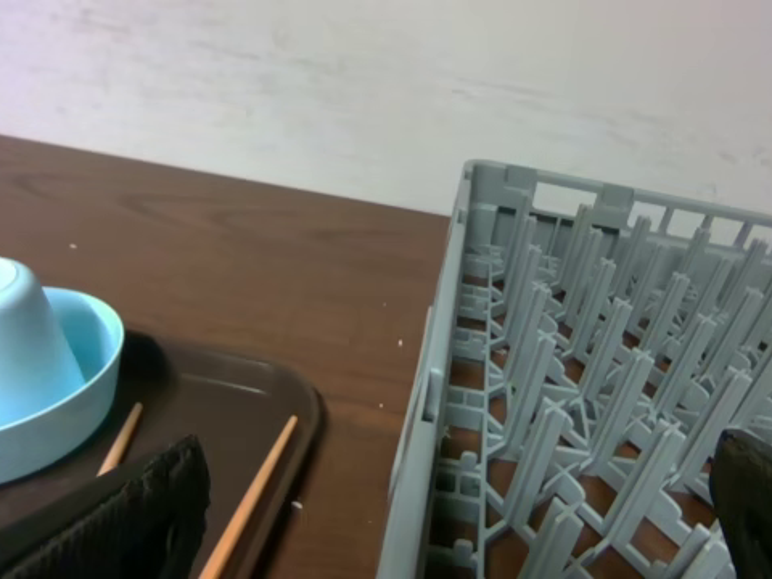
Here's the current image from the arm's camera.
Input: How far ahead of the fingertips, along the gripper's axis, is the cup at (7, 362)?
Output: 12.5 cm
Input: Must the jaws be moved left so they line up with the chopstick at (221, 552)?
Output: yes
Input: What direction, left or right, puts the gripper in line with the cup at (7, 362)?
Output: left
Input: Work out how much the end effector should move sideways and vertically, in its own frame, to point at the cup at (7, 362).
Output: left: 20.0 cm; down: 5.7 cm
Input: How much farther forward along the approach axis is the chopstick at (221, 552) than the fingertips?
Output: 9.0 cm
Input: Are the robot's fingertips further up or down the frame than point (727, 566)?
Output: up
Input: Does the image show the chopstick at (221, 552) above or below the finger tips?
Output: below
